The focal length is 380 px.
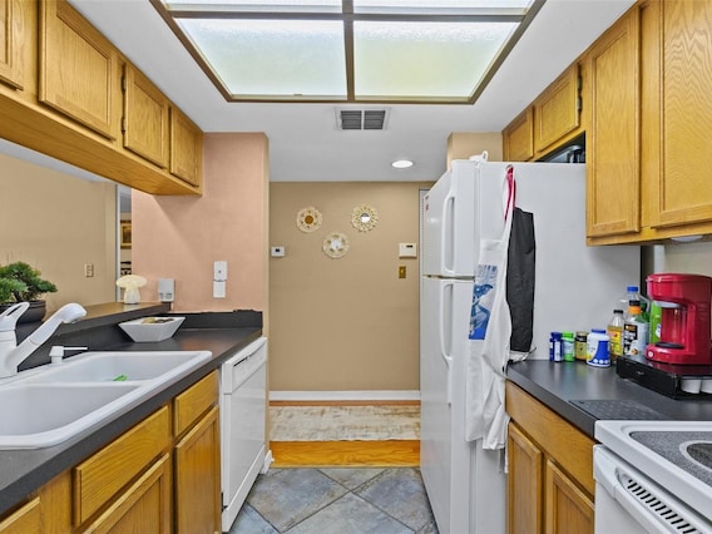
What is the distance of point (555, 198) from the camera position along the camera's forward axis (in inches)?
66.1

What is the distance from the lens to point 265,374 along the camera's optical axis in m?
2.51

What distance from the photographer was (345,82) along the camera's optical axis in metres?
1.89

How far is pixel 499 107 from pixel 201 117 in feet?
5.65

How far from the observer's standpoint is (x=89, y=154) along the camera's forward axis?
67.0 inches

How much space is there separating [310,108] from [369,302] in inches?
85.4

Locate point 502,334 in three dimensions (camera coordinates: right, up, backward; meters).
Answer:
(0.61, -0.28, -1.59)

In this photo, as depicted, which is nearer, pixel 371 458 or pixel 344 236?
pixel 371 458

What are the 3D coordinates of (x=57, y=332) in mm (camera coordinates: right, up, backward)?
(-1225, -270, -1590)

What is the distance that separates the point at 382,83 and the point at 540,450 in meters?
1.74

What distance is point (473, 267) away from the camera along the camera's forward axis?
1639 millimetres

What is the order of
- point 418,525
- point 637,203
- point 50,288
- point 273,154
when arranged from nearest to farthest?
point 637,203, point 50,288, point 418,525, point 273,154

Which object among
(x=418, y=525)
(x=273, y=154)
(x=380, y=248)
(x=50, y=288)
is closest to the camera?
(x=50, y=288)

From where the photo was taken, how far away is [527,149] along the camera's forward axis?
2.13 m

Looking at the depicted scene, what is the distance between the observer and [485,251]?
1.61 metres

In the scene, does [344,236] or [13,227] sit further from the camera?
[344,236]

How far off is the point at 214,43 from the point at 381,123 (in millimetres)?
1033

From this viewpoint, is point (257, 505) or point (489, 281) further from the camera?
point (257, 505)

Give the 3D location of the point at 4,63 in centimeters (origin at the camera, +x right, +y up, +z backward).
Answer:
(-99, 57, -110)

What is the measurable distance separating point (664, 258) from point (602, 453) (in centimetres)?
115

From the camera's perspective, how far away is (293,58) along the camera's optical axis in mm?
1711

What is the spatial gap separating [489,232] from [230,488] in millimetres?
1723

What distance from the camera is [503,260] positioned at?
1.62m
